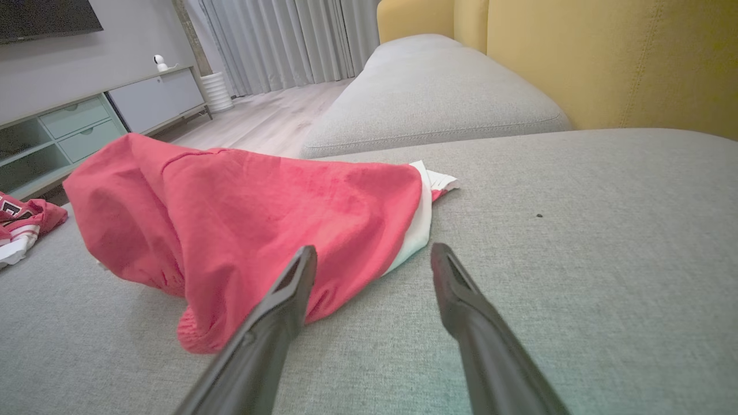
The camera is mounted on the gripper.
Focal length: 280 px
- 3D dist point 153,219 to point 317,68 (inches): 149.7
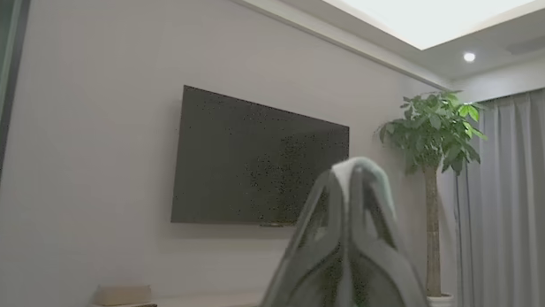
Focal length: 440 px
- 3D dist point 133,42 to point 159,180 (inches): 28.2
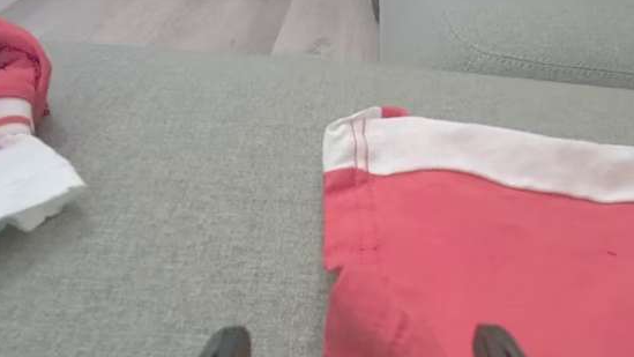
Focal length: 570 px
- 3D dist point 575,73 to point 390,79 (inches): 11.3
